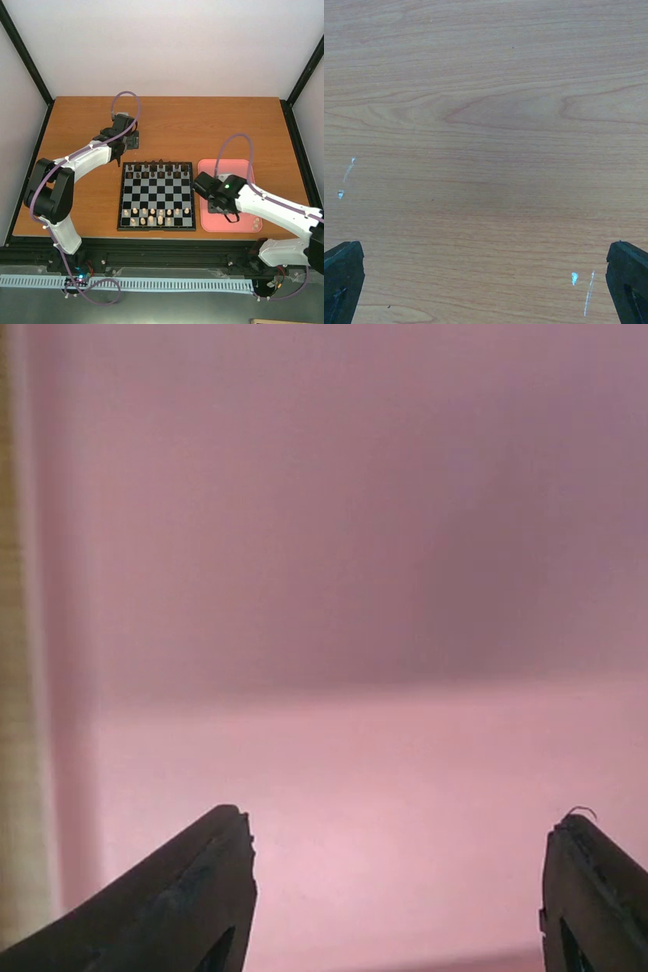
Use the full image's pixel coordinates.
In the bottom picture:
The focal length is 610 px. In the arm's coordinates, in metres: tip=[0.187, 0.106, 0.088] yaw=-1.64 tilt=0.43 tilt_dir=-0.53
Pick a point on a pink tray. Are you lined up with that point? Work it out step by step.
Pink tray: pixel (366, 541)
Where the gripper would land: (351, 734)
Error right in the picture ~ 0.003 m
Error up in the picture ~ 0.054 m
Picture right, in the arm's axes = (cos(yaw), sin(yaw)) = (cos(-1.64), sin(-1.64)) = (-0.069, -0.998)
Picture up, in the arm's axes = (-sin(yaw), cos(yaw)) = (0.998, -0.069)
Move = error right * picture right + error up * picture up = 0.003 * (-0.069, -0.998) + 0.054 * (0.998, -0.069) = (0.054, -0.007) m
New position = tip + move = (0.187, 0.106) + (0.054, -0.007) = (0.241, 0.099) m
Distance to move = sqrt(0.054**2 + (-0.007)**2) = 0.054 m
Lined up (within 0.02 m)? 0.054 >= 0.02, so no
